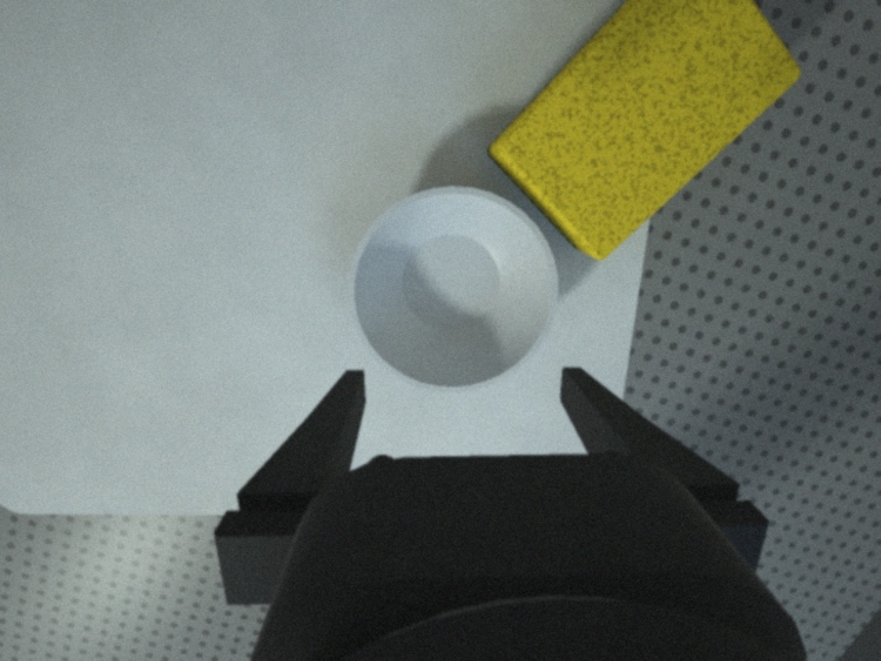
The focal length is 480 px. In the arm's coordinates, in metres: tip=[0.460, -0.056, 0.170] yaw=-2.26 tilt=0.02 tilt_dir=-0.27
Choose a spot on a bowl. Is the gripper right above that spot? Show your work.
Bowl: at (453, 289)
Going straight down, the gripper lands at: (449, 295)
Gap right in the image ≈ 0.002 m
Gap up in the image ≈ 0.003 m
Image right, in the arm's axes = (cos(yaw), sin(yaw)) = (cos(-2.26), sin(-2.26)) = (-0.636, -0.772)
Image up, in the arm's axes = (-sin(yaw), cos(yaw)) = (0.772, -0.636)
Move = gap right * image right + gap up * image up = 0.002 * (-0.636, -0.772) + 0.003 * (0.772, -0.636) = (0.001, -0.003) m
Target = tip + move = (0.460, -0.056) + (0.001, -0.003) = (0.461, -0.059) m
Length of the move = sqrt(0.001^2 + (-0.003)^2) = 0.003 m
Lined up (within 0.02 m)? 0.003 < 0.02, so yes
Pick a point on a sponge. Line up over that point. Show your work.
Sponge: at (642, 113)
Going straight down, the gripper lands at: (449, 295)
Gap right in the image ≈ 0.075 m
Gap up in the image ≈ 0.082 m
Image right, in the arm's axes = (cos(yaw), sin(yaw)) = (cos(-2.26), sin(-2.26)) = (-0.636, -0.772)
Image up, in the arm's axes = (-sin(yaw), cos(yaw)) = (0.772, -0.636)
Move = gap right * image right + gap up * image up = 0.075 * (-0.636, -0.772) + 0.082 * (0.772, -0.636) = (0.016, -0.110) m
Target = tip + move = (0.460, -0.056) + (0.016, -0.110) = (0.476, -0.166) m
Length of the move = sqrt(0.016^2 + (-0.110)^2) = 0.111 m
Lined up before the move (within 0.02 m)? 0.111 >= 0.02, so no
